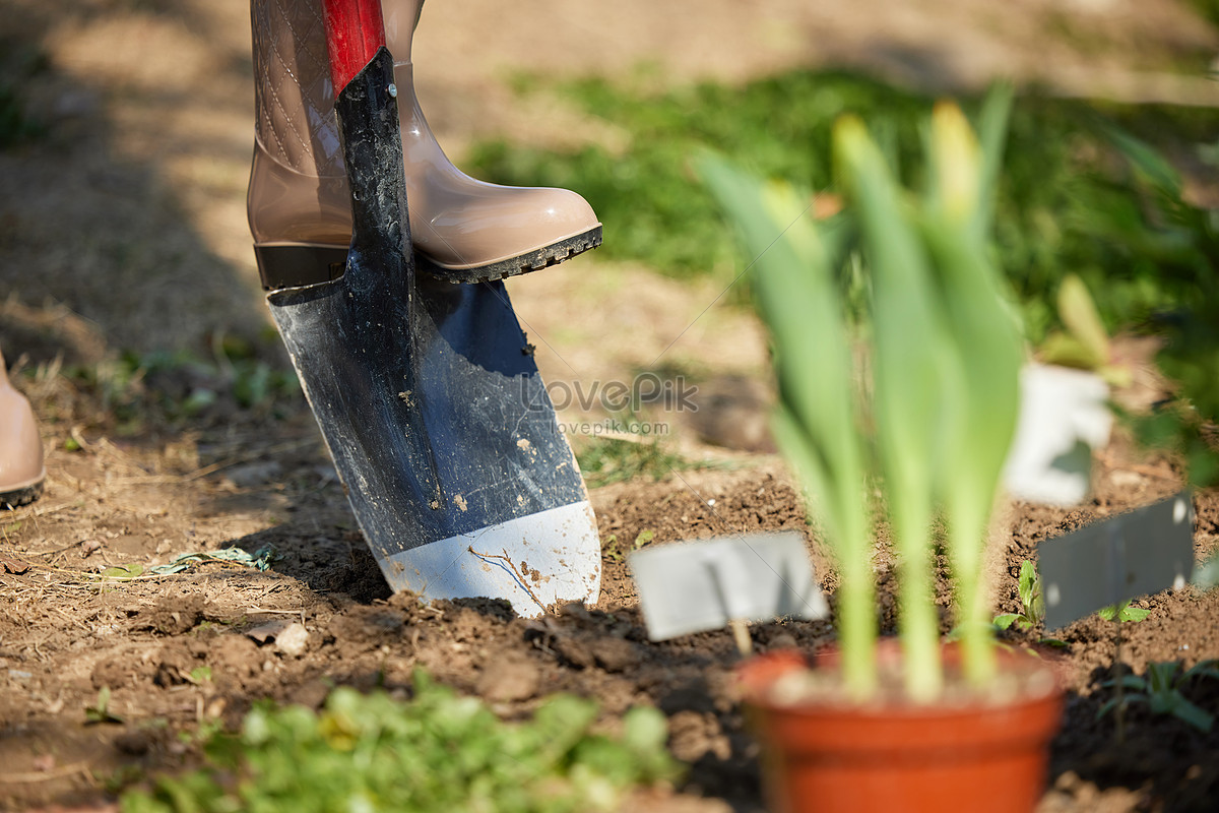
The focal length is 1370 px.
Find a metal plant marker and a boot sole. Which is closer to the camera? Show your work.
Metal plant marker: pixel (1117, 567), depth ≈ 82.5 cm
Boot sole: pixel (334, 260), depth ≈ 115.8 cm
Depths: 82.5 < 115.8
Answer: metal plant marker
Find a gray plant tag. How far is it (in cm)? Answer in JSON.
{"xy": [725, 582], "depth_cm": 79.3}
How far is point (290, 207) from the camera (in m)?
1.123
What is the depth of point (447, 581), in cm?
104.4
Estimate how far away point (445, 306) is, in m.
1.119
